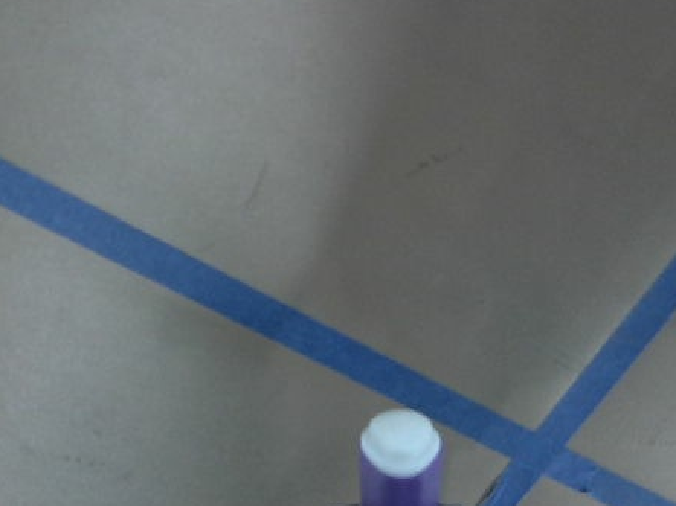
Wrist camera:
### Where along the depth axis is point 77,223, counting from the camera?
16.0 centimetres

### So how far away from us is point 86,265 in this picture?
16.3 centimetres

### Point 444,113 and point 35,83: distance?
8.6 centimetres

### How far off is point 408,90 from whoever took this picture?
15.4 centimetres

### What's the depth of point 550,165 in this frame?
16.1 centimetres

